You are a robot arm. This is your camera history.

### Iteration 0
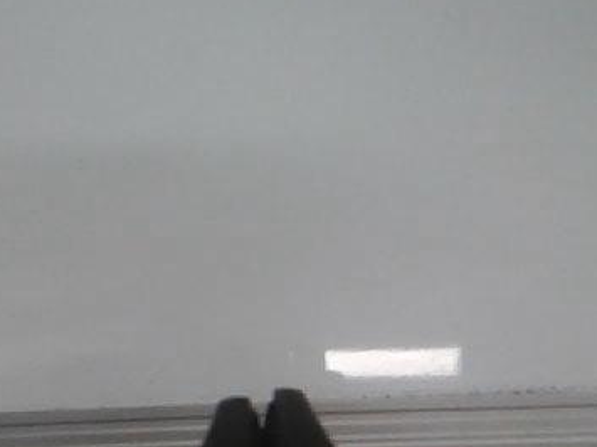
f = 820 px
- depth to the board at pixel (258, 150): 7 in

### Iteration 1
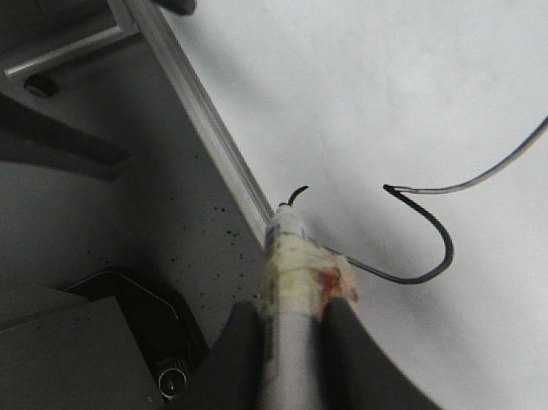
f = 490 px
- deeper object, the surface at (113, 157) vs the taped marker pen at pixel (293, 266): the surface at (113, 157)

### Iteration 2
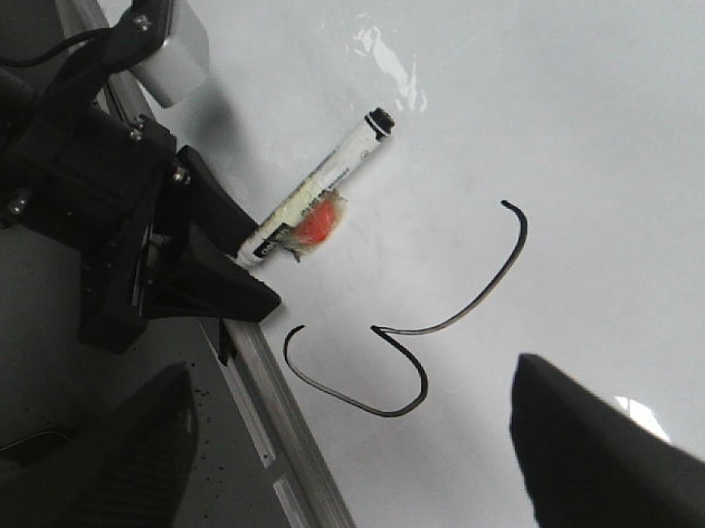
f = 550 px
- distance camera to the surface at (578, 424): 3 in
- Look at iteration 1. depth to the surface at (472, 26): 8 in
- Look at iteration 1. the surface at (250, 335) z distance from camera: 4 in
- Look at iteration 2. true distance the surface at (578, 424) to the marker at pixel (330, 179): 9 in
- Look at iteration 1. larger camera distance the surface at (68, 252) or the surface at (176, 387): the surface at (68, 252)
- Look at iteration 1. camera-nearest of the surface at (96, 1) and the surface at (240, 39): the surface at (240, 39)
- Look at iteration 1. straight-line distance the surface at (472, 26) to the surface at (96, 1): 42 in
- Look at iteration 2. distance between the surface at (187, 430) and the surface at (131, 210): 6 in
